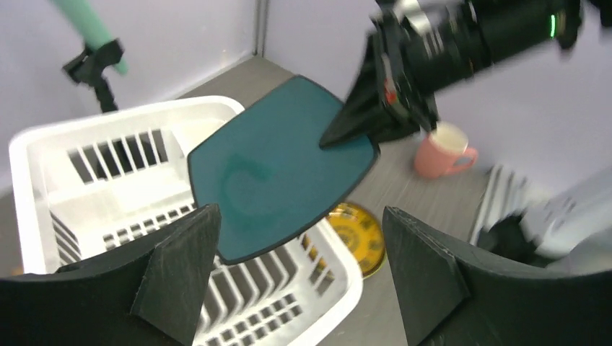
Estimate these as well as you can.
L/R of the dark teal plate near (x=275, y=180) w.r.t. gripper: left
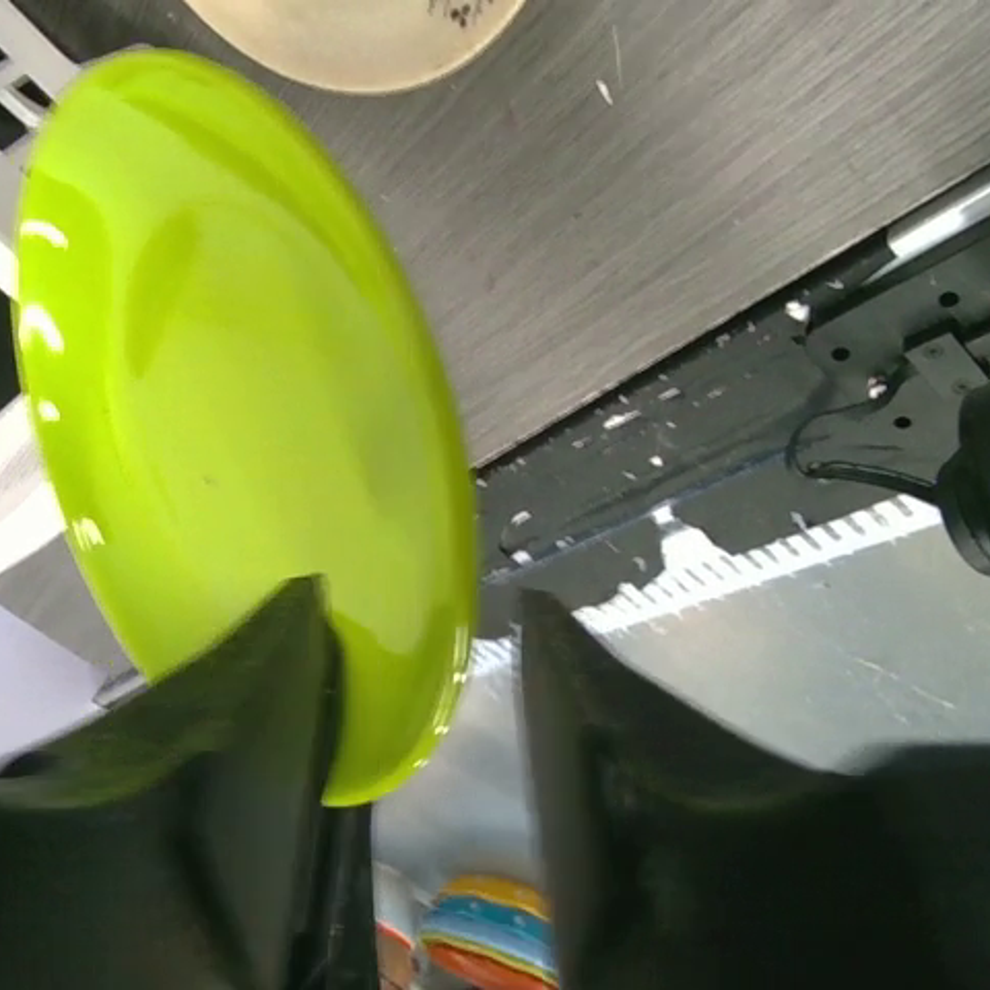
L/R of the green plate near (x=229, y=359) w.r.t. gripper: left
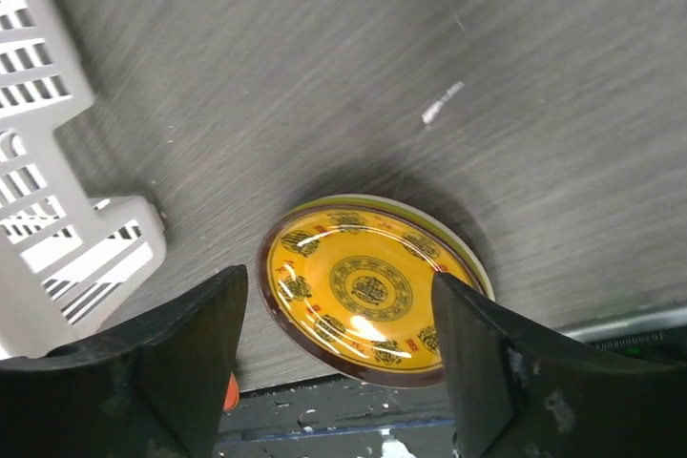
L/R of the white dish rack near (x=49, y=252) w.r.t. gripper: left
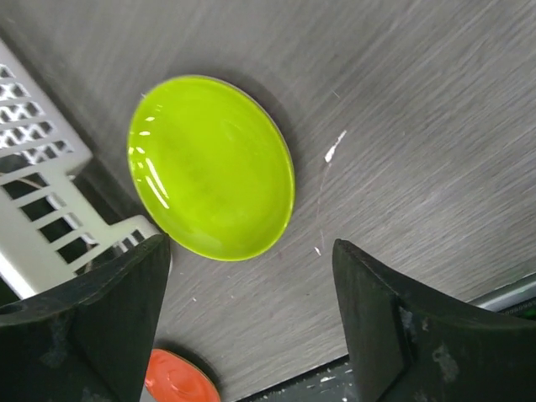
L/R of the plate near (x=208, y=152) w.r.t. gripper: left
